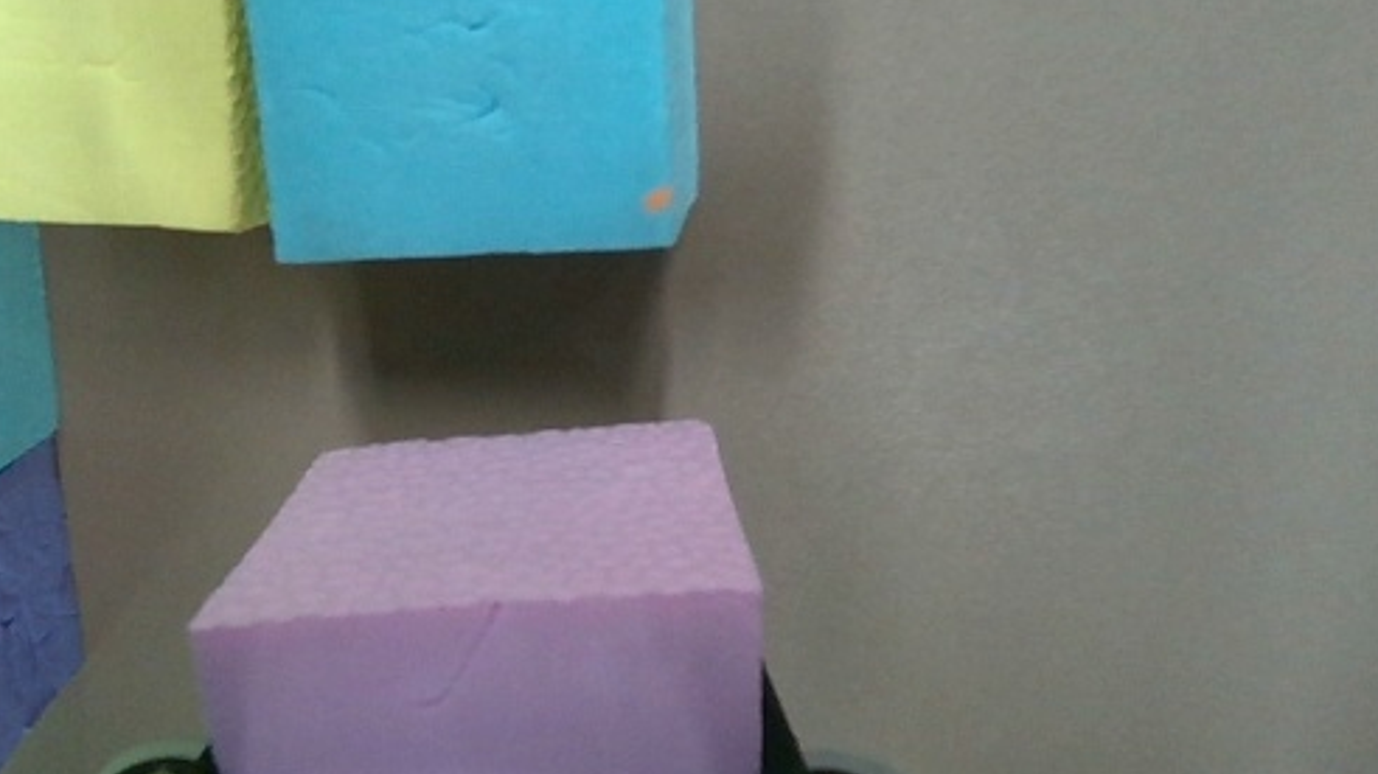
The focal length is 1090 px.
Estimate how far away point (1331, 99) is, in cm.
19.4
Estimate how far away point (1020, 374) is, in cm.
21.5
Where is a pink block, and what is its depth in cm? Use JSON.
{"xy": [481, 654], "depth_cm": 10.9}
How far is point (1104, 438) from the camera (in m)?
0.215
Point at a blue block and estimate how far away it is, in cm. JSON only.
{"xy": [467, 9], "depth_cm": 15.1}
